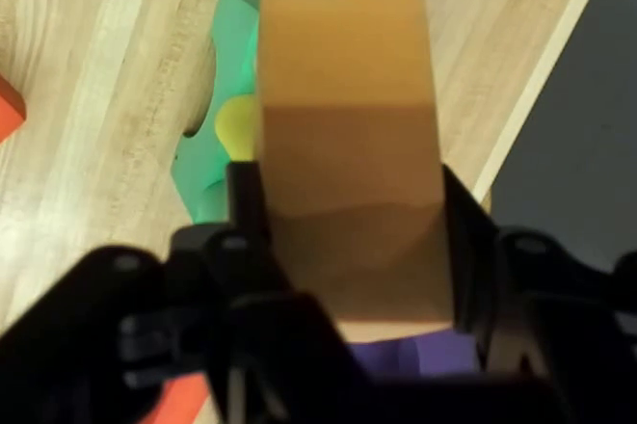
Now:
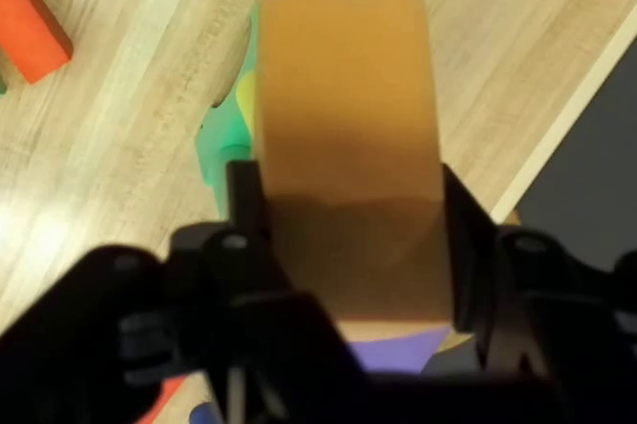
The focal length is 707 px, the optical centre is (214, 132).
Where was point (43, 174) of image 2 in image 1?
[14, 238]
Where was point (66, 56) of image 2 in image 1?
[19, 115]
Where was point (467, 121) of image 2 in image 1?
[444, 100]
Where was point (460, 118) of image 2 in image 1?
[436, 97]
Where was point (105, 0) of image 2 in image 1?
[51, 44]
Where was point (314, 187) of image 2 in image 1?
moved
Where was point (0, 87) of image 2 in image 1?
out of view
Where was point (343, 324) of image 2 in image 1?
on the gripper
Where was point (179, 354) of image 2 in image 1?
on the gripper
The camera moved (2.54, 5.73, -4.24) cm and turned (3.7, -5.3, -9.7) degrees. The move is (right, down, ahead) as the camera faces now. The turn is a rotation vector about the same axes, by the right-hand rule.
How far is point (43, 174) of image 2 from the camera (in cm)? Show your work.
Match in image 1: (14, 238)
Lens distortion: small
With the camera's turn undone = (14, 238) rotated by (-3.7, 5.3, 9.7) degrees = (63, 253)
Parallax in y = 253 - 174 = 79 px
Pixels from centre = 253 - 132 = 121 px
Depth = (focal length * move down - pixels from centre * move ahead) / parallax = (707 * 5.73 - 121 * (-4.24)) / 79 = (4051.11 - (-513.04)) / 79 = 4564.15 / 79 = 57.8 cm
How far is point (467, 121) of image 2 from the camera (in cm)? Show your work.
Match in image 1: (444, 100)
Lens distortion: small
With the camera's turn undone = (444, 100) rotated by (-3.7, 5.3, 9.7) degrees = (517, 191)
Parallax in y = 191 - 121 = 70 px
Pixels from centre = 191 - 132 = 59 px
Depth = (focal length * move down - pixels from centre * move ahead) / parallax = (707 * 5.73 - 59 * (-4.24)) / 70 = (4051.11 - (-250.16)) / 70 = 4301.27 / 70 = 61.4 cm
